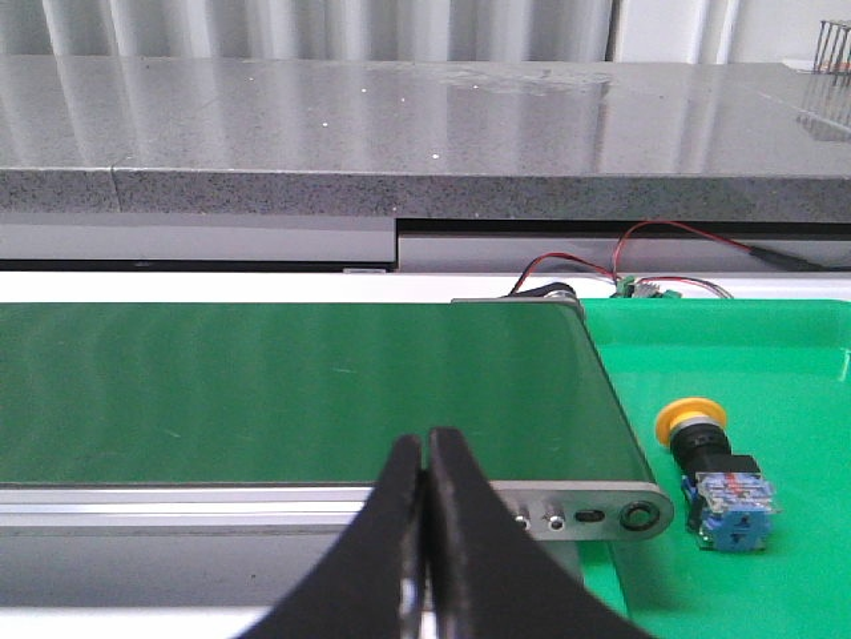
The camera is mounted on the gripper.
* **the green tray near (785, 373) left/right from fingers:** Right 24.1 centimeters
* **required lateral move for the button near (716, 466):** Right
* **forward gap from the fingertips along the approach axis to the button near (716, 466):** 17.8 centimeters
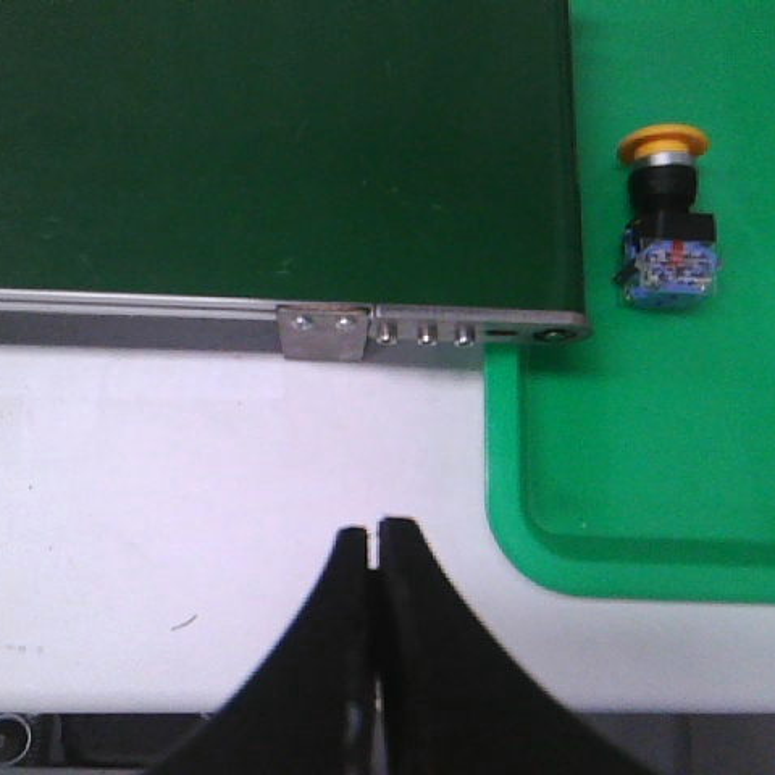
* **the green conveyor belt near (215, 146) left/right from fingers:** Left 6.1 centimeters
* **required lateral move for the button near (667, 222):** Right
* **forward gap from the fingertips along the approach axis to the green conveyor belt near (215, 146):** 20.0 centimeters
